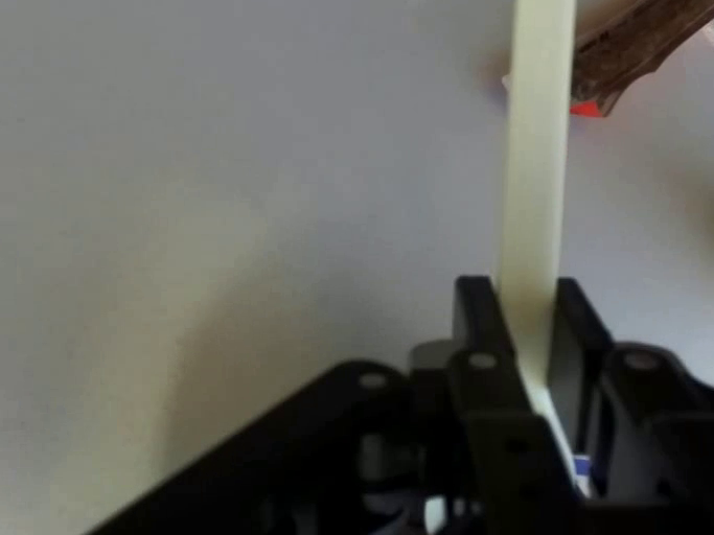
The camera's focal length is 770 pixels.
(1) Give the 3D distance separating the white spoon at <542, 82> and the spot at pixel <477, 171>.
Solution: About 9.7 cm, straight-line.
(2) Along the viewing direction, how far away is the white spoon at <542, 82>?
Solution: It's 14.7 cm away.
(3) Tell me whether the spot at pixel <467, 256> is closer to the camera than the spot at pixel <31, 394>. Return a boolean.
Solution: False
